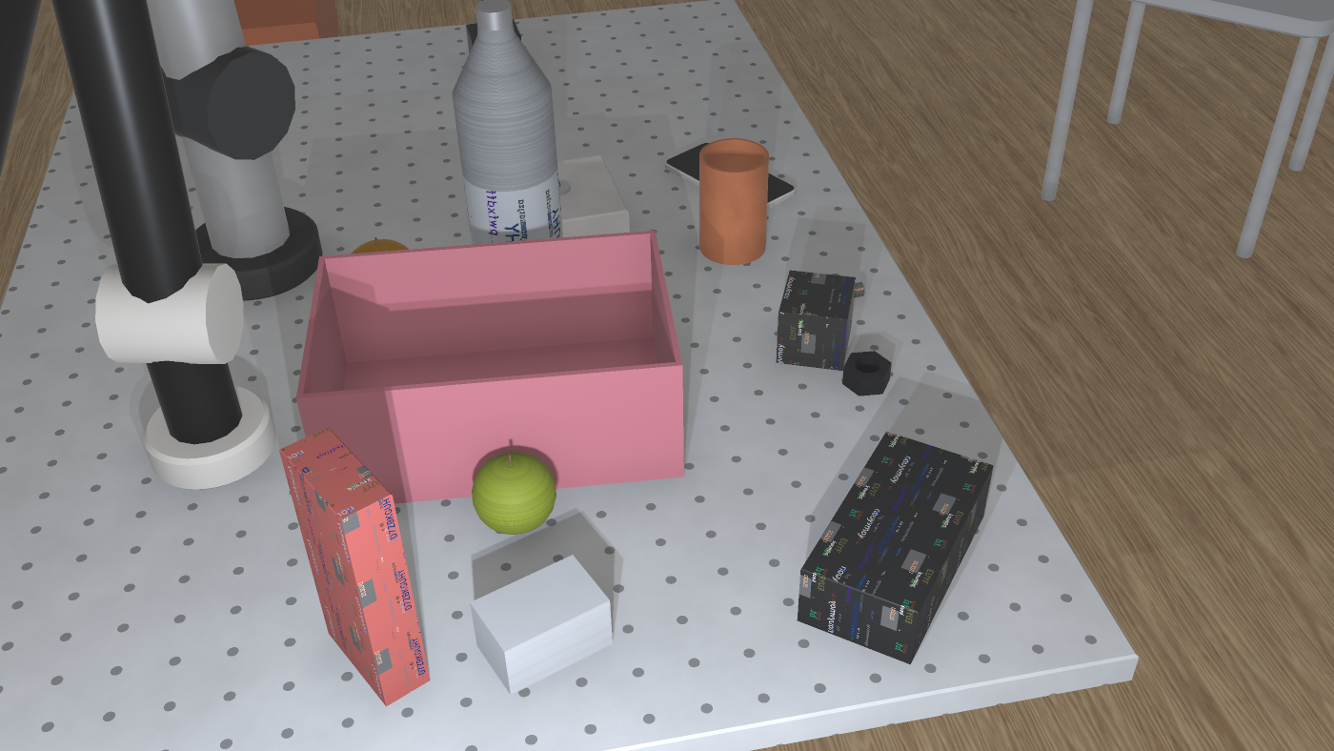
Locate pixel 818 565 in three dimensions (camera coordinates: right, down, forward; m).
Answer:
(0.110, 0.138, 0.949)

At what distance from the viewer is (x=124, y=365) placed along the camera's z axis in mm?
1242

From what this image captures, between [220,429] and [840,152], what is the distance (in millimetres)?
1895

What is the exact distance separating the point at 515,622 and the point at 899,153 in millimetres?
2029

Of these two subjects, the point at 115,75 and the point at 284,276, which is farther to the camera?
the point at 284,276

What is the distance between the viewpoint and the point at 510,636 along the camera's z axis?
0.915 meters

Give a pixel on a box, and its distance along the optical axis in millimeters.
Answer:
[815,320], 1188 millimeters

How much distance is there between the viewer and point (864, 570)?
0.945 meters

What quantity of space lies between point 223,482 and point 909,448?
0.570 meters

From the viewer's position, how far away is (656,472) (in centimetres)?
110.1

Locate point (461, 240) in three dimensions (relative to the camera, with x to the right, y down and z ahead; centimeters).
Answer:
(-22.0, -14.4, 140.3)

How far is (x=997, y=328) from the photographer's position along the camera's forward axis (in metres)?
2.272

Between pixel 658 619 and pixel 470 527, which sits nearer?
pixel 658 619

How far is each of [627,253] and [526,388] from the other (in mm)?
218

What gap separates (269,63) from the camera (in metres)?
1.220

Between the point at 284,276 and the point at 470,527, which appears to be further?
the point at 284,276

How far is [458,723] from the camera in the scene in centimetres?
91.5

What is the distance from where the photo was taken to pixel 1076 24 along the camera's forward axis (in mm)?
2373
